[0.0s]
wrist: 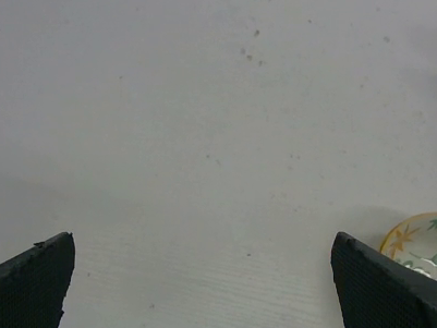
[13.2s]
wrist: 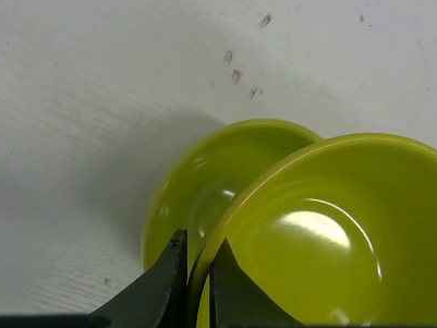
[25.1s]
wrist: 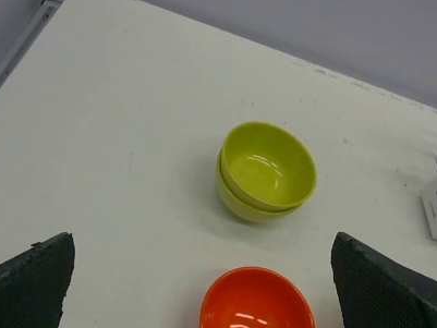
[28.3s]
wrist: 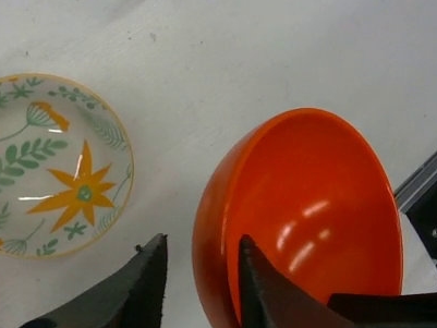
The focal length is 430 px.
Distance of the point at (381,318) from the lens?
around 179 millimetres
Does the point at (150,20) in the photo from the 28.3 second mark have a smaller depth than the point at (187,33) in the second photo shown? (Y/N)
N
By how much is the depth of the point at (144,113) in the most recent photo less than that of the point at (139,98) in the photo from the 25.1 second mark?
215 millimetres
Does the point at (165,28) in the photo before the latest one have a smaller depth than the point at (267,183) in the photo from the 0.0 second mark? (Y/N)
N
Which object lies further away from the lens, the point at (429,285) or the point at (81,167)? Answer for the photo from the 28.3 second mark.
the point at (429,285)
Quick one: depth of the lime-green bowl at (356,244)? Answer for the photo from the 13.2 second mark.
around 186 millimetres
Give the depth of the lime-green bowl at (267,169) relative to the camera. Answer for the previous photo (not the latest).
around 522 millimetres
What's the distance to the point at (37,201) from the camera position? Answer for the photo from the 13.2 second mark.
around 203 millimetres
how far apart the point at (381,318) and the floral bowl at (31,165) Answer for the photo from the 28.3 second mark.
around 257 millimetres
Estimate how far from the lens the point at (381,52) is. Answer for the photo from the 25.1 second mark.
around 730 millimetres
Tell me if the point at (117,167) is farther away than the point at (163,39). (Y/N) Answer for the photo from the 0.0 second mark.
N
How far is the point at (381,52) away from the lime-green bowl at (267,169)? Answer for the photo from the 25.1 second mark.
around 359 millimetres
